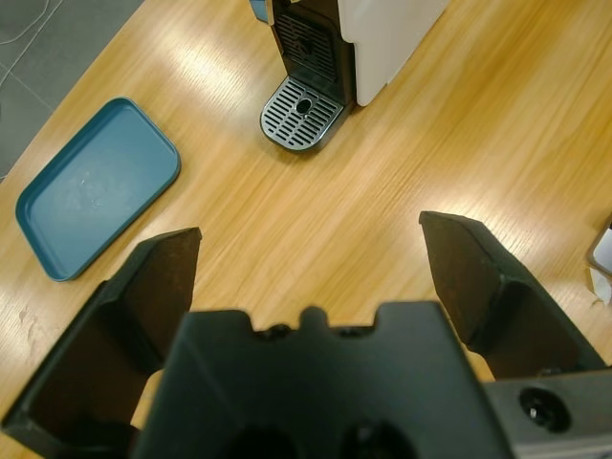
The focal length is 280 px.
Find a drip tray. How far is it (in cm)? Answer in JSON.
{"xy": [298, 115], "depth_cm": 32.4}
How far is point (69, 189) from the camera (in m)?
0.40
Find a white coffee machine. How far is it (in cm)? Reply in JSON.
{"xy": [342, 48], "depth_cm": 24.3}
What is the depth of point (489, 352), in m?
0.09
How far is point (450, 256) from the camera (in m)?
0.10
